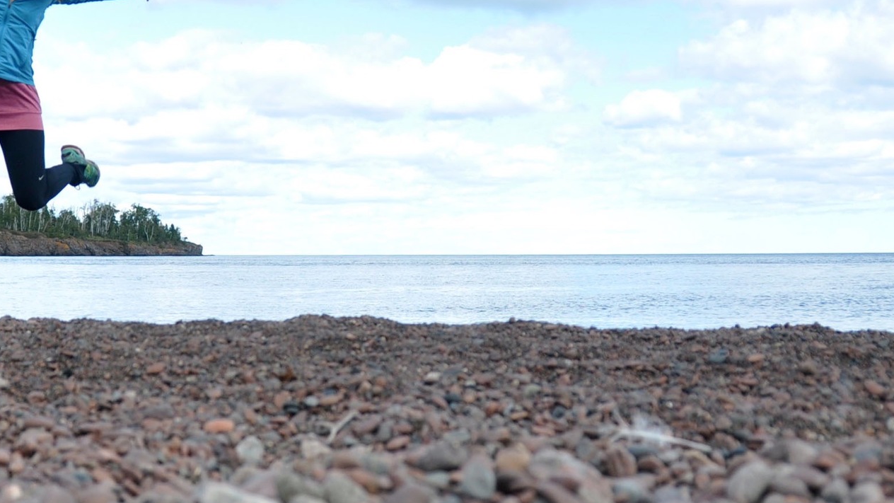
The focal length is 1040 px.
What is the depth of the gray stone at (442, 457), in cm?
390.2
